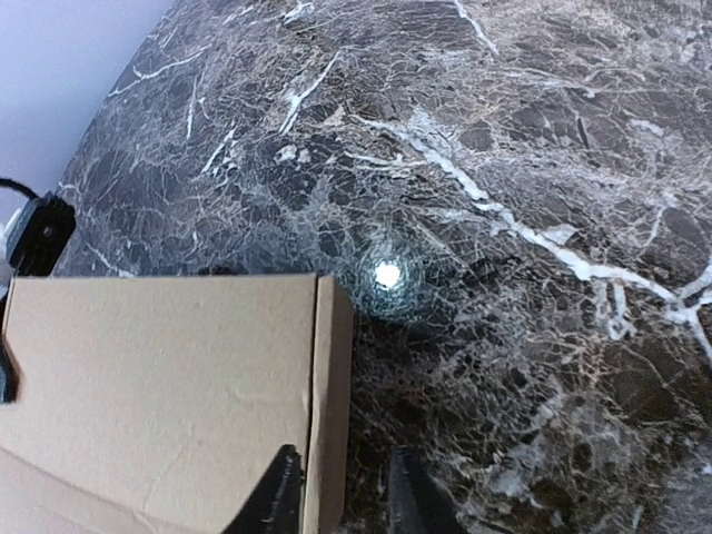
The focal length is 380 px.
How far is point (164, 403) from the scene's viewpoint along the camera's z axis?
118 mm

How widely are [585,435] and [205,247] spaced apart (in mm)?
224

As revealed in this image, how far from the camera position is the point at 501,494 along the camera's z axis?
0.375 ft

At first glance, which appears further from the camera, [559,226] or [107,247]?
[107,247]

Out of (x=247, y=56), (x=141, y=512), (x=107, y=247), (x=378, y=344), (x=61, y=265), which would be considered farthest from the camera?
(x=61, y=265)

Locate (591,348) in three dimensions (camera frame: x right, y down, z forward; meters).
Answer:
(0.088, 0.029, 0.115)

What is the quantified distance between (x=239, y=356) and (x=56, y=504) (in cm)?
11.6

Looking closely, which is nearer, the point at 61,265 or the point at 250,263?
the point at 250,263

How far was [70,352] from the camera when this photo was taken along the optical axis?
0.433 feet

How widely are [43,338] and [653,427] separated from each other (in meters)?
0.253

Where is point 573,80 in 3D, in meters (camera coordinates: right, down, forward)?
(0.108, -0.089, 0.144)

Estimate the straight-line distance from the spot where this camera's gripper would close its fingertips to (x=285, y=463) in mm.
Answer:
21

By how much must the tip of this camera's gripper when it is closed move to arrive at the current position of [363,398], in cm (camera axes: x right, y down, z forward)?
(0.7, 0.2, 5.8)

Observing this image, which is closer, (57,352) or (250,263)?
(57,352)

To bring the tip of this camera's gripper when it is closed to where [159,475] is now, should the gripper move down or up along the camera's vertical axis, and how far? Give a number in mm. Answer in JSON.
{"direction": "down", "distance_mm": 21}

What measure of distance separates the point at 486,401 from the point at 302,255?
11.0cm

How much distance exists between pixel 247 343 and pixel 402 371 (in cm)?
6.4

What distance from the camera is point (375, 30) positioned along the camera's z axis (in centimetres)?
21.6

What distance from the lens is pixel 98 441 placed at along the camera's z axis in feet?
0.384

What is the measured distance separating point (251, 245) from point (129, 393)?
0.359 feet

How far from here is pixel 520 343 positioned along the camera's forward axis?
0.129 metres

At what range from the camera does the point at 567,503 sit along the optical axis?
10.1cm

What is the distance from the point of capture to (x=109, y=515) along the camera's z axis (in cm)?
10.5

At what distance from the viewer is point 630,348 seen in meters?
0.107

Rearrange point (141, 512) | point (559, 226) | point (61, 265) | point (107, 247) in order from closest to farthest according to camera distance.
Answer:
point (141, 512), point (559, 226), point (107, 247), point (61, 265)

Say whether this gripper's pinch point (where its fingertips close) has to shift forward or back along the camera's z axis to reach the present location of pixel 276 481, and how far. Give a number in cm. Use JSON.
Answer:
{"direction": "back", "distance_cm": 2.1}

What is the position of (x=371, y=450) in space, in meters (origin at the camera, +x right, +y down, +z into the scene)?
(0.010, 0.075, 0.144)
